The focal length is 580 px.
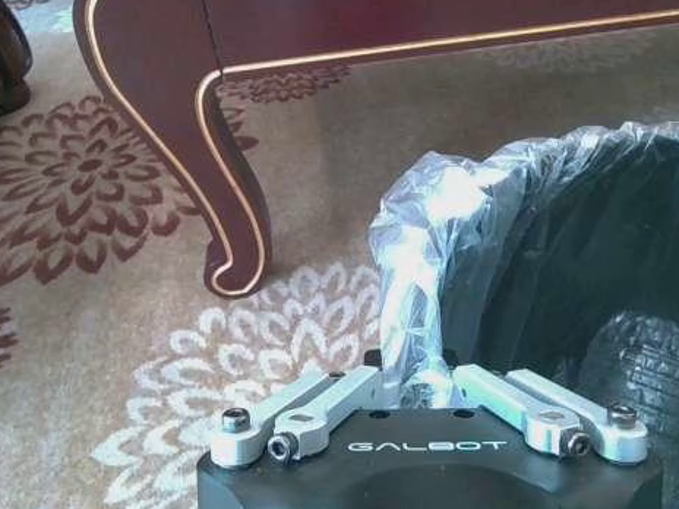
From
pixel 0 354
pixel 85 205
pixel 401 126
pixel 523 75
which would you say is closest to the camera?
pixel 0 354

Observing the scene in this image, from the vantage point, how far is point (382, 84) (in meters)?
1.200

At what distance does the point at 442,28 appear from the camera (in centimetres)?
56.3

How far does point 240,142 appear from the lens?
1.081 metres

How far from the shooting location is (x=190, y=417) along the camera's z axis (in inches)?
26.11

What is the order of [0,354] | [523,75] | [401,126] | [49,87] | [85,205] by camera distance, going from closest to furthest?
[0,354]
[85,205]
[401,126]
[523,75]
[49,87]

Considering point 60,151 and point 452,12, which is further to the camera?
point 60,151

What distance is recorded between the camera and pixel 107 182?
3.383 ft

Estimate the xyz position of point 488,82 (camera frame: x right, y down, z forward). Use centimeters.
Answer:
(30.8, -35.5, 116.0)

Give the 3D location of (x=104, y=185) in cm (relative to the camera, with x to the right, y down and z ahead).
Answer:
(-40.6, -12.1, 102.4)

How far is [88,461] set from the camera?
639 millimetres

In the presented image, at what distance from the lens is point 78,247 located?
0.907m

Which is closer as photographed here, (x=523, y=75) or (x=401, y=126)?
(x=401, y=126)

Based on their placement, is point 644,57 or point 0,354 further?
point 644,57

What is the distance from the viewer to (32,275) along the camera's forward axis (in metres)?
0.872

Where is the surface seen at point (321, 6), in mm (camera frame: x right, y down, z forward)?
(-17, -235, 538)

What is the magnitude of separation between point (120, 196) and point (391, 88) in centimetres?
56.7

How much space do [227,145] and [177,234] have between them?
293mm

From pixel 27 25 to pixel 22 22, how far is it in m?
0.035

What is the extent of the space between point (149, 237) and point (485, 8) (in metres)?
0.600

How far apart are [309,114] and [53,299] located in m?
0.566

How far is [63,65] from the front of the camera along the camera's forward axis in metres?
1.431

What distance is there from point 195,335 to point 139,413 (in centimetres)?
11.5
